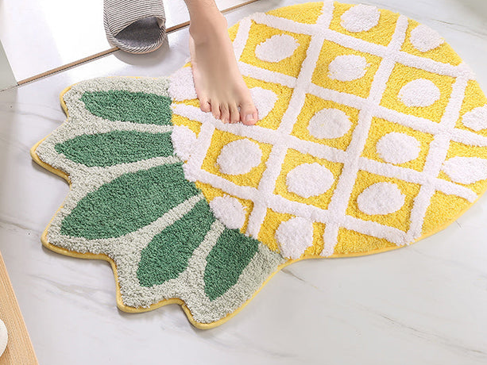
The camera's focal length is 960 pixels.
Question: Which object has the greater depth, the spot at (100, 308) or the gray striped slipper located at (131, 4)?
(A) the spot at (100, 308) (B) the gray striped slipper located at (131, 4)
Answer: B

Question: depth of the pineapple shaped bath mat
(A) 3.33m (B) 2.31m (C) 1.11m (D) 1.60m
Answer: D

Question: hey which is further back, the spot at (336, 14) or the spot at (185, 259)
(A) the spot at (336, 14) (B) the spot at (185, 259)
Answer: A

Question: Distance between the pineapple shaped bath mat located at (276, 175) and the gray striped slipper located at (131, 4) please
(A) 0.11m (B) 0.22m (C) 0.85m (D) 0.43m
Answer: D

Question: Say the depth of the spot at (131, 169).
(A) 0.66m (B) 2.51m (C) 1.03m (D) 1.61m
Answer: D

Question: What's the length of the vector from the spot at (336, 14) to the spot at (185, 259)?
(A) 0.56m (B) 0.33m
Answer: A

